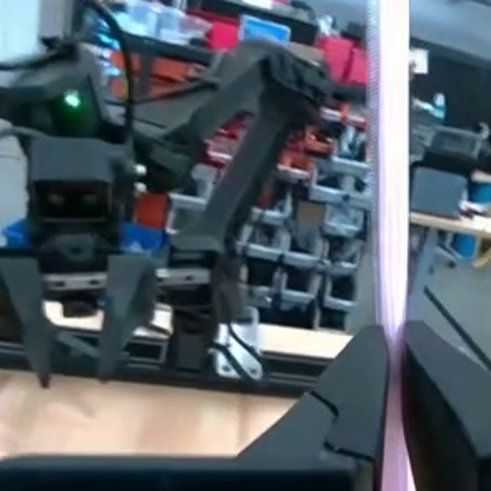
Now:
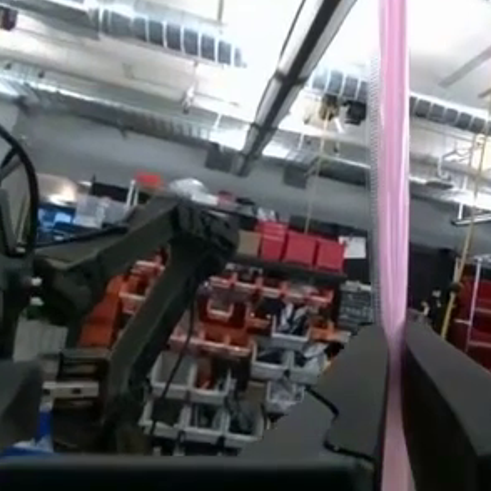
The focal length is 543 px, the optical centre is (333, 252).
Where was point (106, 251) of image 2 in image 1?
[198, 111]
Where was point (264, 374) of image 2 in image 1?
[324, 198]
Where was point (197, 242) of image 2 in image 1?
[288, 94]
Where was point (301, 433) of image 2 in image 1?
on the gripper
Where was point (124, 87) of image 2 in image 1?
out of view
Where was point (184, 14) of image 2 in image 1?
out of view
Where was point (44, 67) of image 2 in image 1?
out of view
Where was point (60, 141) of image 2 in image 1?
out of view
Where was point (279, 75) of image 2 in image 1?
out of view
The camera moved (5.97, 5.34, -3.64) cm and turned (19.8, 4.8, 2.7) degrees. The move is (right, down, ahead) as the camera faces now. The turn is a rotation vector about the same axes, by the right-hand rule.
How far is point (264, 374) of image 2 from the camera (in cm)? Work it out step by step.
Same point in image 1: (324, 198)
Lens distortion: small
Without the rotation = (324, 198) rotated by (-19.8, -4.8, -2.7) degrees = (279, 390)
Shift in y = 390 - 374 = 16 px
Pixels from centre = 390 - 252 = 138 px
Depth = (focal length * move down - pixels from centre * move ahead) / shift = (543 * 5.34 - 138 * (-3.64)) / 16 = (2899.62 - (-502.32)) / 16 = 3401.94 / 16 = 212.6 cm
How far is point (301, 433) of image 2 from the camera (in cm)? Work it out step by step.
Same point in image 1: it moves with the camera, so can't triangulate
Depth by eye: about 6.3 cm
